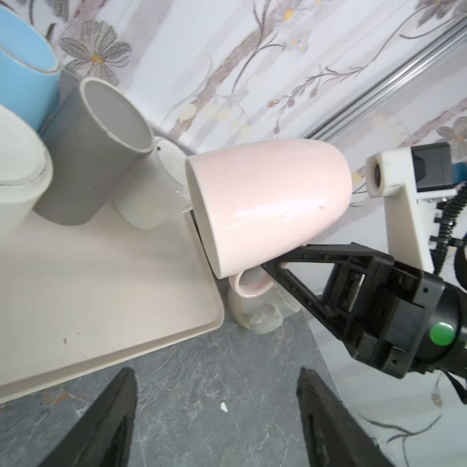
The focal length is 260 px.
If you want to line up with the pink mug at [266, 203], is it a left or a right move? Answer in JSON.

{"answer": "right"}

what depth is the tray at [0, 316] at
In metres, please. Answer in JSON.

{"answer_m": 0.190}

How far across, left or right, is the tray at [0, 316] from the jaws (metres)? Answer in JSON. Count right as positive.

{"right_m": -0.159}

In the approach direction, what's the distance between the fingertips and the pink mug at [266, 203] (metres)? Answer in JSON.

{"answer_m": 0.080}

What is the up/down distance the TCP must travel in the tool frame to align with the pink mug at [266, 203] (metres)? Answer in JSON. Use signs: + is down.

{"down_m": -0.033}

